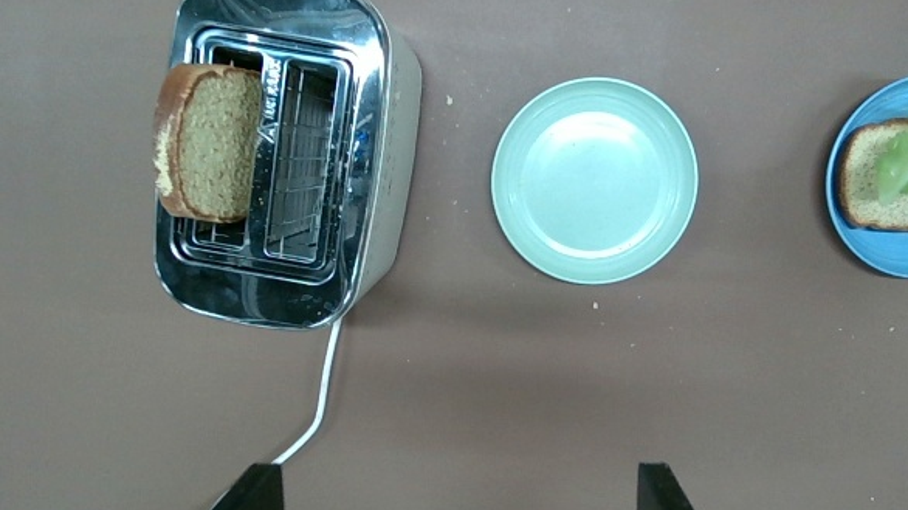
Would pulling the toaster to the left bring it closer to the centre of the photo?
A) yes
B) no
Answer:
B
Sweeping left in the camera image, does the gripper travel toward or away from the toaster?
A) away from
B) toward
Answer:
B
